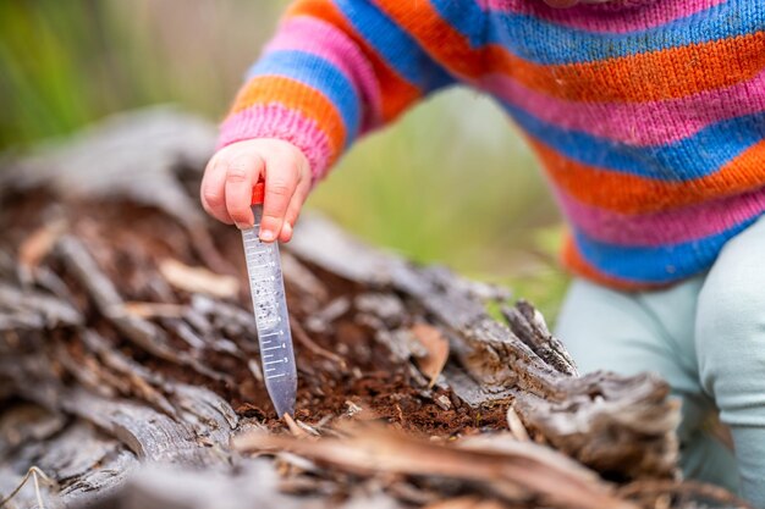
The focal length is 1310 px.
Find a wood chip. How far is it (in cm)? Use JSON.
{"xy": [198, 280], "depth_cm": 75.8}
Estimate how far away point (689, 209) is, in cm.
60.1
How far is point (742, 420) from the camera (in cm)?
56.4
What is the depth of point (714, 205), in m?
0.594
